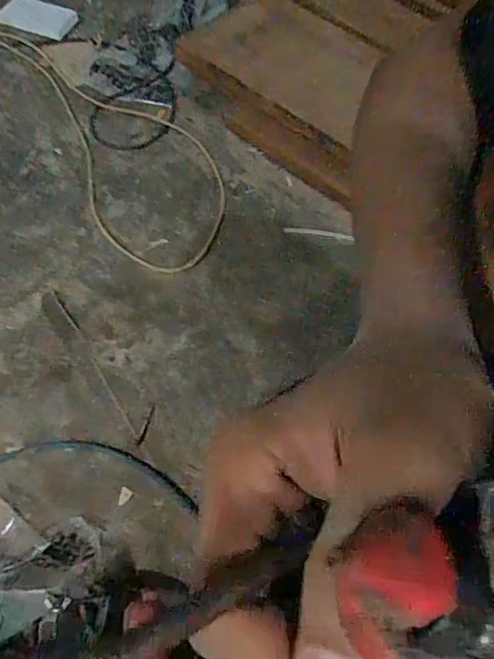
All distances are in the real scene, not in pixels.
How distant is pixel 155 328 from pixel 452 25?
506 millimetres

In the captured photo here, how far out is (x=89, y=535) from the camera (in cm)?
56.9

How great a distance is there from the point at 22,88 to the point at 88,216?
1.034 feet

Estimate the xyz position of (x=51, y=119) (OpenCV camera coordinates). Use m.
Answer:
(-0.344, -0.370, 0.823)

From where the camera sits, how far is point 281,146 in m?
0.75

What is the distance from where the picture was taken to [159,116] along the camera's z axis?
32.80 inches

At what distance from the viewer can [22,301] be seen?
0.69m

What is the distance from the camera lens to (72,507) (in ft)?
1.91

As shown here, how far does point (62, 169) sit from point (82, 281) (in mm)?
216

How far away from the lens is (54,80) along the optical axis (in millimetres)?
868

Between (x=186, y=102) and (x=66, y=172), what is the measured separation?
0.26 metres

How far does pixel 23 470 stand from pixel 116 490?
122 millimetres

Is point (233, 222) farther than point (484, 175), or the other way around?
point (233, 222)

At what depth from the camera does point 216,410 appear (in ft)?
2.08

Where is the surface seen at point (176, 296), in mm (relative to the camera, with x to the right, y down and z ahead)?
(-107, -50, 710)

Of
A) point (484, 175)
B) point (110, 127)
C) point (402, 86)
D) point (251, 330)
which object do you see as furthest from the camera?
point (110, 127)

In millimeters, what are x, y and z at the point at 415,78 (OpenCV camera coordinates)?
(197, -294, 549)

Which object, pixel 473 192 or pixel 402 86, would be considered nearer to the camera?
pixel 473 192

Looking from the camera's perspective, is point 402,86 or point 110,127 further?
point 110,127

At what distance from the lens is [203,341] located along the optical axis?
0.68 meters

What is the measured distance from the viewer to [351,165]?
27.65 inches

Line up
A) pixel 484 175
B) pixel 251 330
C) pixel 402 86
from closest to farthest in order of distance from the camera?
pixel 484 175 < pixel 402 86 < pixel 251 330

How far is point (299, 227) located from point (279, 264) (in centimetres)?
7.4
